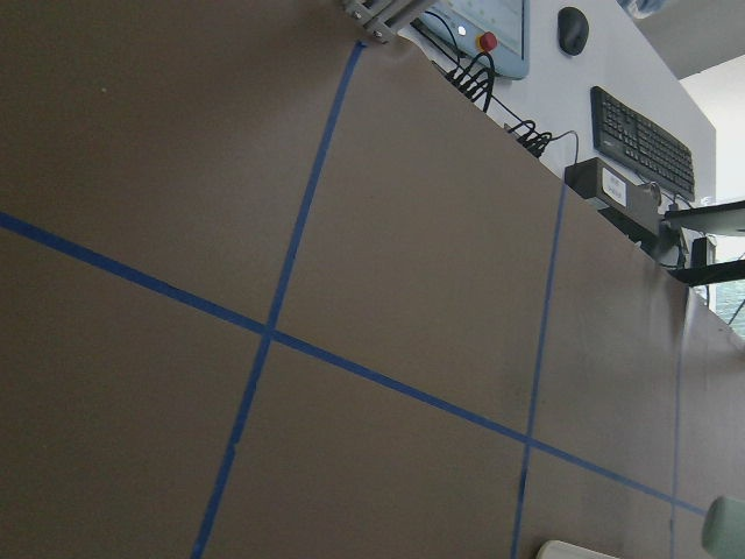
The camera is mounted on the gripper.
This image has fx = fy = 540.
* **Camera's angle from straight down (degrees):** 38
